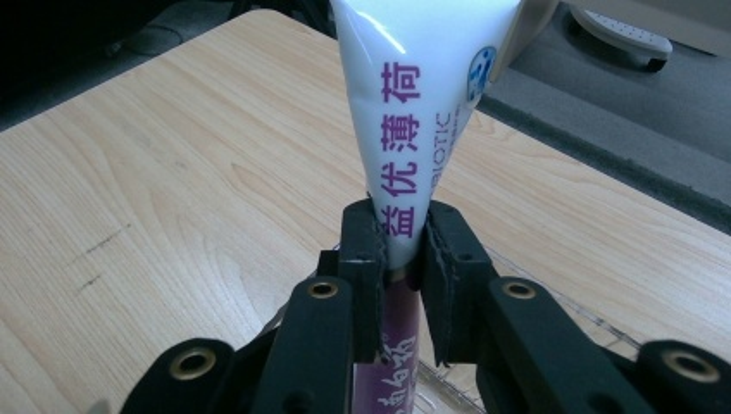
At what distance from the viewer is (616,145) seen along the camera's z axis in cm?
116.9

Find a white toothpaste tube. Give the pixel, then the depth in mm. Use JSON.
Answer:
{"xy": [414, 104], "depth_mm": 75}

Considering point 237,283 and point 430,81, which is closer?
point 430,81

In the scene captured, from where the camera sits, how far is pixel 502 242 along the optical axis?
0.26m

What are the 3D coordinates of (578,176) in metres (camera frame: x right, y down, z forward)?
(0.172, -0.025, 0.298)

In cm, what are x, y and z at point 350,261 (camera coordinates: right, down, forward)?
(-0.3, 1.1, 7.7)

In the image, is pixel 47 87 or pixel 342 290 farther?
pixel 47 87

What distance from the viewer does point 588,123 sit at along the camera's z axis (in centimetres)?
122.2

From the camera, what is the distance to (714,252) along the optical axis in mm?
263

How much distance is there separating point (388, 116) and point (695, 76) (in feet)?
6.19

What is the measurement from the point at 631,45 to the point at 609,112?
1.057 ft

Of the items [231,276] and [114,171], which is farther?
[114,171]

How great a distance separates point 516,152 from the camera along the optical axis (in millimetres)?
310

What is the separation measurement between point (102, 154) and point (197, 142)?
2.74 inches

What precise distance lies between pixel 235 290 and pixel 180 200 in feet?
0.27

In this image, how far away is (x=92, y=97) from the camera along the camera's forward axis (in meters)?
0.32

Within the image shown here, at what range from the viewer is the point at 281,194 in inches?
10.67

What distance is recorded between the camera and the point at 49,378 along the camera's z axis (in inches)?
7.63
